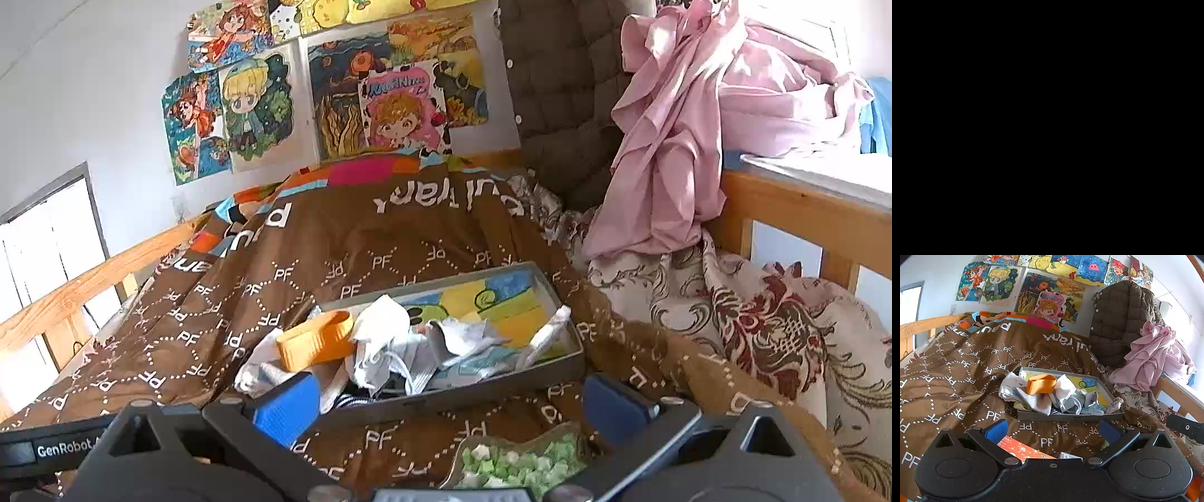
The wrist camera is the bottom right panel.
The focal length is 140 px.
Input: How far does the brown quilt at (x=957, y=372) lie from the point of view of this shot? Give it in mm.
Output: Approx. 354 mm.
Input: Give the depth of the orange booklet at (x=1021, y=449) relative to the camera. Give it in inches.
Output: Approx. 9.3 in.
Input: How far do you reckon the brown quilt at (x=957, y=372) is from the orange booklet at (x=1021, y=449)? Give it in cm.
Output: Approx. 30.2 cm.
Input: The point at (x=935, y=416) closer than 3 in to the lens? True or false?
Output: False.
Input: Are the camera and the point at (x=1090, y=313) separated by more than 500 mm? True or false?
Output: True.
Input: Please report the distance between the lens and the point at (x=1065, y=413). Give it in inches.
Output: Approx. 16.0 in.
